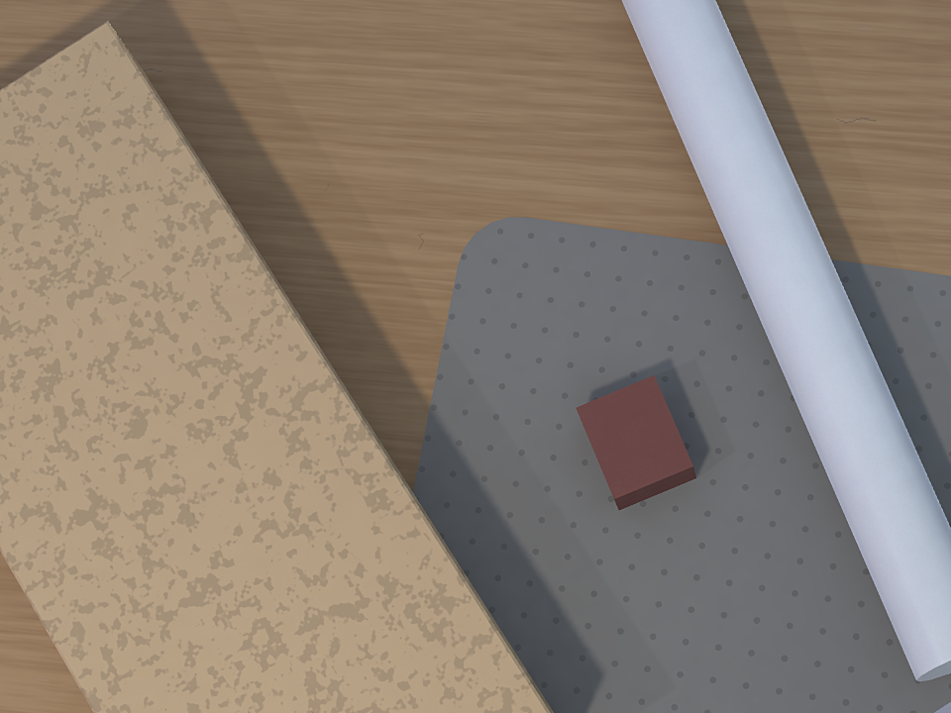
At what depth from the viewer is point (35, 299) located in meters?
0.75

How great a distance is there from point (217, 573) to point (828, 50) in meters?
0.23

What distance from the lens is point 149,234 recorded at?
0.75 metres

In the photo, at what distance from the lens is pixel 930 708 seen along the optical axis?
0.73 meters

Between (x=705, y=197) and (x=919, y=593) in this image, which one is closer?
(x=919, y=593)

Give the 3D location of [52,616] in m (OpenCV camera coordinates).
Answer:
(-0.115, 0.071, 0.728)

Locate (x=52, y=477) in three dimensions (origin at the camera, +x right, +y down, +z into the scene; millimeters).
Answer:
(-116, 33, 739)

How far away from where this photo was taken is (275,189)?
31.40 inches

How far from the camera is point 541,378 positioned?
770 millimetres

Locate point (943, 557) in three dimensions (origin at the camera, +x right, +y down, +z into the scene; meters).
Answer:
(0.125, 0.054, 0.717)

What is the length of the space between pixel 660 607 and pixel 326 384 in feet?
0.37

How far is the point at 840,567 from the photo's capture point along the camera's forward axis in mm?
744

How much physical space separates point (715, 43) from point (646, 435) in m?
0.12

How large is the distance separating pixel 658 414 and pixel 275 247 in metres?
0.13

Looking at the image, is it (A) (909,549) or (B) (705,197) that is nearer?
(A) (909,549)

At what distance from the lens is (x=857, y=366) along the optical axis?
2.407ft

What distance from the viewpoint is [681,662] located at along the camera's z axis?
0.74 m

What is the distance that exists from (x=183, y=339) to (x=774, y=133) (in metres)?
0.18

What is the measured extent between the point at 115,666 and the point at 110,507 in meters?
0.04

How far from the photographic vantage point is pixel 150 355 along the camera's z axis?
0.74 meters
